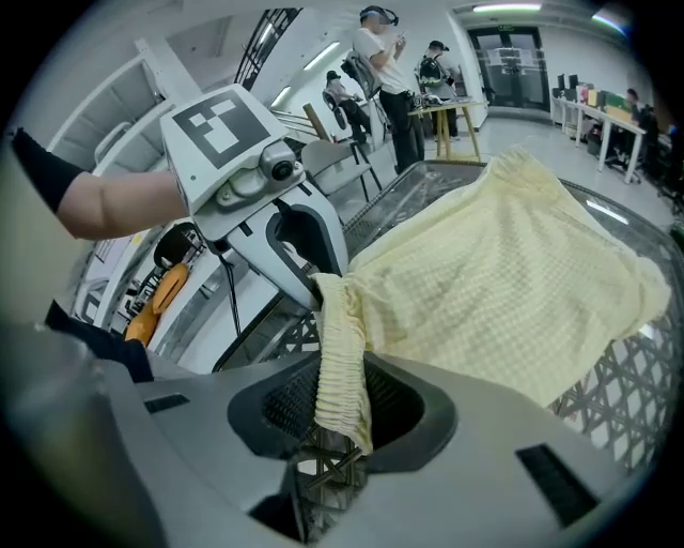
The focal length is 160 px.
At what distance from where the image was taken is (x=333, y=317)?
4.61 inches

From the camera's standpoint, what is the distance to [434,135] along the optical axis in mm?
2309

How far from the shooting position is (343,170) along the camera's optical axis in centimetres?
125.0

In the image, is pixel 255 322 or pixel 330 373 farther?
pixel 255 322

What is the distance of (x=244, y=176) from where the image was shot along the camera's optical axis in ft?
0.333

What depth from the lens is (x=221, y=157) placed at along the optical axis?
8.0 cm

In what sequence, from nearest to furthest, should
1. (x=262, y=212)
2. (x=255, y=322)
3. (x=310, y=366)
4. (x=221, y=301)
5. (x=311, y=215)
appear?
(x=310, y=366), (x=262, y=212), (x=311, y=215), (x=255, y=322), (x=221, y=301)

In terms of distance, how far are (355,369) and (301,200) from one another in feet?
0.466

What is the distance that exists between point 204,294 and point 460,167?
2.034 meters

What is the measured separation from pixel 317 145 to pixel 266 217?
5.061 ft

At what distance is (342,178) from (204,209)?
1.277 meters

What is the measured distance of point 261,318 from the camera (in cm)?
22.7

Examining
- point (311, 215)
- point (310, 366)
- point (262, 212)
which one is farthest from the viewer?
point (311, 215)

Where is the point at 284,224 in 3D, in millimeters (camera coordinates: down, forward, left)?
(-50, 155, 61)

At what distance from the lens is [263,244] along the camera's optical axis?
120 millimetres

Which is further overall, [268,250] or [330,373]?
[268,250]

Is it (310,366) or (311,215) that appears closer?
(310,366)

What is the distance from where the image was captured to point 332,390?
77mm

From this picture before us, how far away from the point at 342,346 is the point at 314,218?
0.110 metres

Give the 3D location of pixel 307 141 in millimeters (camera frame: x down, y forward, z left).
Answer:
(-3339, 3387, 942)

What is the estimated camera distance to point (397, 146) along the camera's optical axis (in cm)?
114.5

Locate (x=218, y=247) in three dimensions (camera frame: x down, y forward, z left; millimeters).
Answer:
(-24, 129, 119)

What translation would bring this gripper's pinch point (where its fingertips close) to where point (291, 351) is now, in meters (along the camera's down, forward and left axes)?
(0.043, 0.076, 0.059)

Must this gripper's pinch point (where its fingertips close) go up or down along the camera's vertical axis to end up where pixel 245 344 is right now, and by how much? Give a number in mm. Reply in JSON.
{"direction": "down", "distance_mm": 54}

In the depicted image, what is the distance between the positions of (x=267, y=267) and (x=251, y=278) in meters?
1.490

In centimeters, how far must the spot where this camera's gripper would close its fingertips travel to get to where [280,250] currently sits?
8.6

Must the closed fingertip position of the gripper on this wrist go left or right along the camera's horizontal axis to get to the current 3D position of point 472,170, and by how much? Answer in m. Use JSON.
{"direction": "right", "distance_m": 0.255}
